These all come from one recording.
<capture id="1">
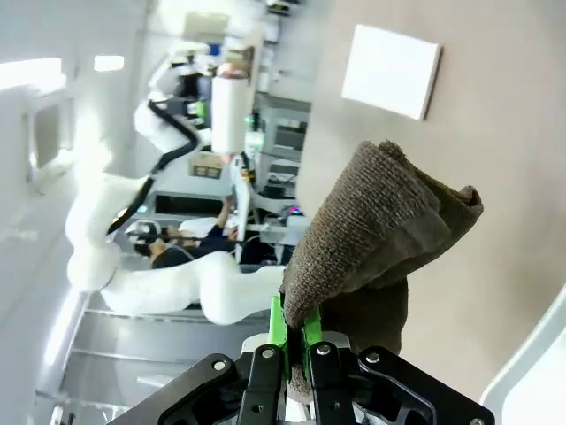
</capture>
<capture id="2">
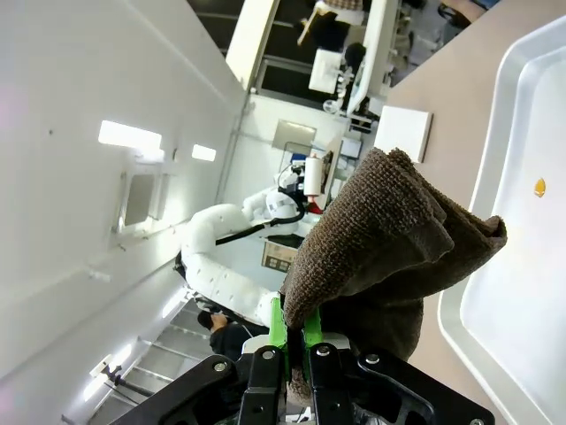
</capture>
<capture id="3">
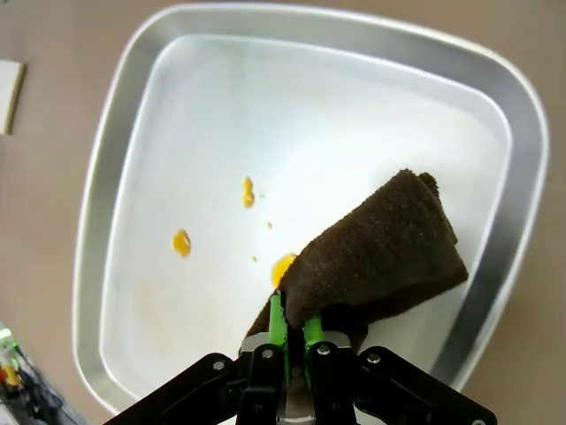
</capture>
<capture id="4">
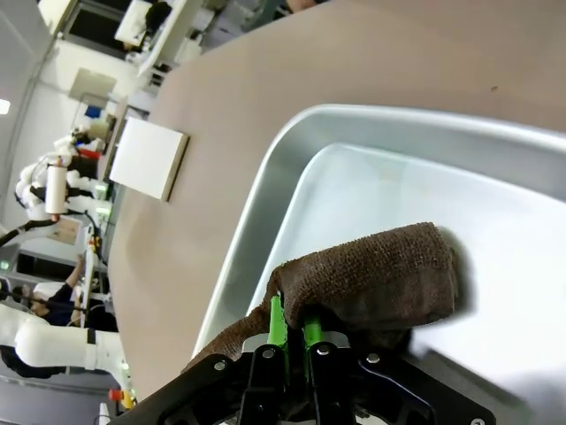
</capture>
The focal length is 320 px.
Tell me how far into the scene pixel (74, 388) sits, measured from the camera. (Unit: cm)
Maybe 280.4 centimetres.

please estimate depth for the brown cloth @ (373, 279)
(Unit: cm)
Maybe 12.1 centimetres.

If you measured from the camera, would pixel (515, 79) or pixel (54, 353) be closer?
Pixel (515, 79).

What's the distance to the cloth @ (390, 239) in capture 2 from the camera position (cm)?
I'd estimate 11.0 centimetres.

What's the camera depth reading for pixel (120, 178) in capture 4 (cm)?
Roughly 47.8 centimetres from the viewpoint.

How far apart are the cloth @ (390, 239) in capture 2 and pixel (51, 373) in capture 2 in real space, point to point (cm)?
Best guess: 290.3 centimetres.

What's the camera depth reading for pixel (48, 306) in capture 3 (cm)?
The camera is 31.4 centimetres from pixel (48, 306) in capture 3.

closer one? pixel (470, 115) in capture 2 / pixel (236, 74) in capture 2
Pixel (470, 115) in capture 2 is closer.

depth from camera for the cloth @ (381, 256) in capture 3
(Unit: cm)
The depth is 11.9 centimetres.

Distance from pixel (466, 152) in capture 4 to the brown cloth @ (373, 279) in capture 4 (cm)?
Approximately 7.1 centimetres.

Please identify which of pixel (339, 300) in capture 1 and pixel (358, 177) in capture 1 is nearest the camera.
Pixel (358, 177) in capture 1 is nearer the lens.

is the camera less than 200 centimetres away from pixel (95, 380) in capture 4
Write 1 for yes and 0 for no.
0

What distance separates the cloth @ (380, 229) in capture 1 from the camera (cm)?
It's 11.3 centimetres away.

